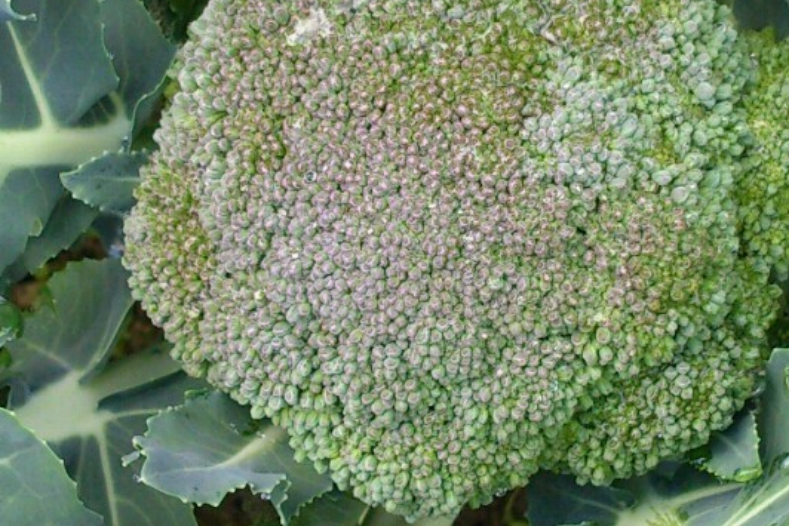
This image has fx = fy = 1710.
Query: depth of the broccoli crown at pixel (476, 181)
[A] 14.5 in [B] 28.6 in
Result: A
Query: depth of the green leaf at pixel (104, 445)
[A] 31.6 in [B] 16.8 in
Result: B
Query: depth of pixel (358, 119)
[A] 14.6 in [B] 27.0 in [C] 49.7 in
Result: A
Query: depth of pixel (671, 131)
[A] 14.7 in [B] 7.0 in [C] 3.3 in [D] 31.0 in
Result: A
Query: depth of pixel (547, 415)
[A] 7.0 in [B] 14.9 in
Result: B
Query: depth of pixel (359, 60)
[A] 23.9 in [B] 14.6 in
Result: B
